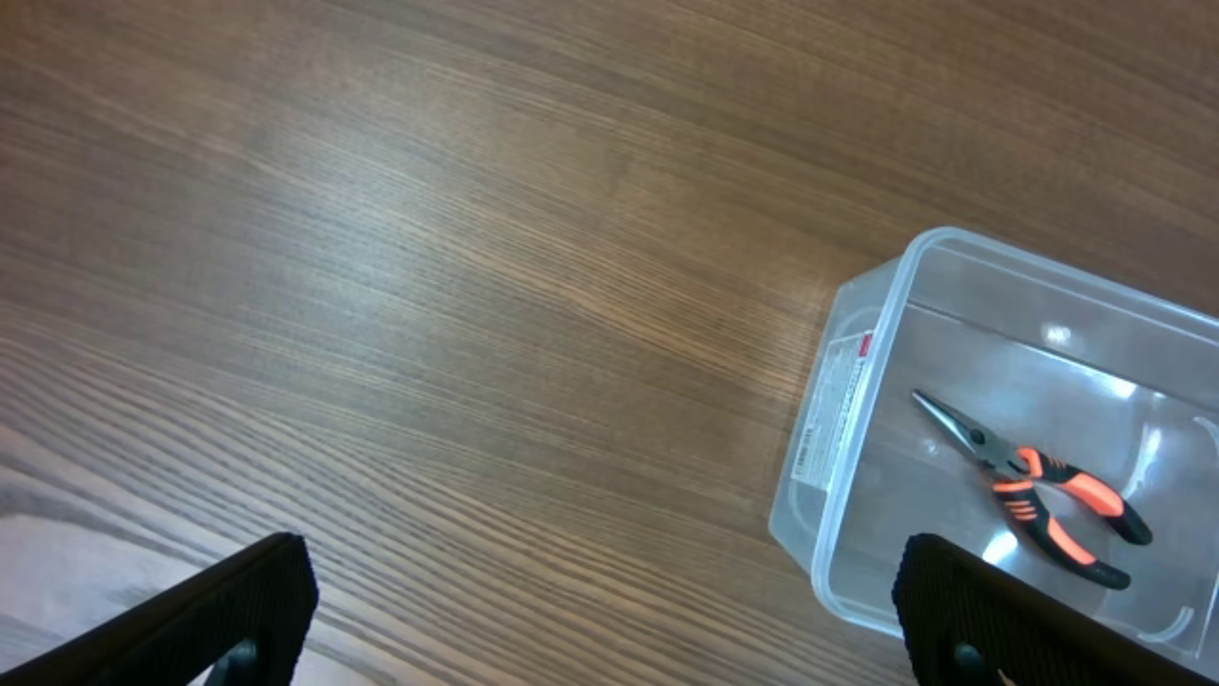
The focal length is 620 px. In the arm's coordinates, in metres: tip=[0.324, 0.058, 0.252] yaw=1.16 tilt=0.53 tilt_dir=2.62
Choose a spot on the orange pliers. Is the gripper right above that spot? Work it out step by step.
Orange pliers: pixel (1018, 465)
Spot straight below the gripper: (578, 431)
Gap right in the image ≈ 0.264 m
Gap up in the image ≈ -0.018 m
Image right, in the arm's axes = (cos(yaw), sin(yaw)) = (cos(1.16), sin(1.16)) = (0.399, 0.917)
Image up, in the arm's axes = (-sin(yaw), cos(yaw)) = (-0.917, 0.399)
Move = gap right · image right + gap up · image up = 0.264 · (0.399, 0.917) + (-0.018) · (-0.917, 0.399) = (0.122, 0.235) m
Goal = tip + move = (0.324, 0.058) + (0.122, 0.235) = (0.446, 0.293) m
Distance to move = √(0.122² + 0.235²) = 0.265 m
Lined up (within 0.02 m)? 0.265 ≥ 0.02, so no
